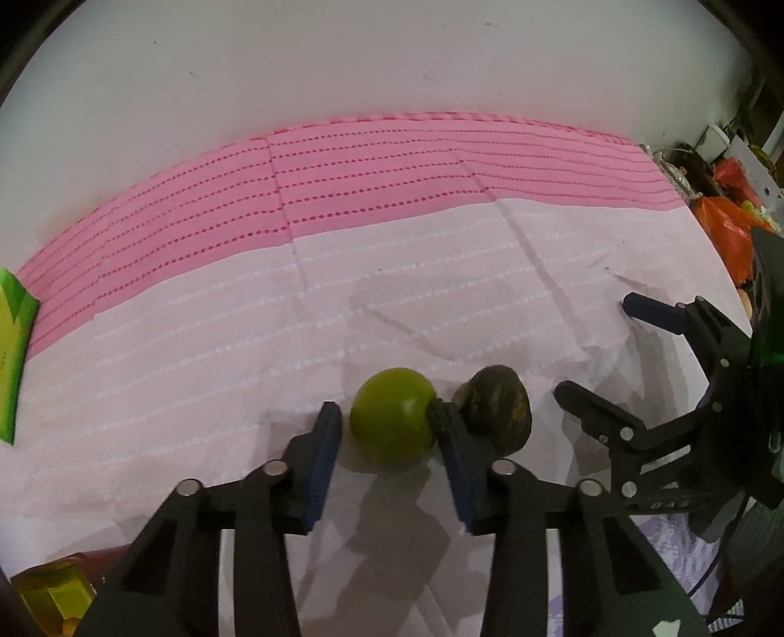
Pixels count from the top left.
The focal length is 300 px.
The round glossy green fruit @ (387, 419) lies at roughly 10.2 cm from the camera.
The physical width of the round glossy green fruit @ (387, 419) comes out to 2.8 cm.
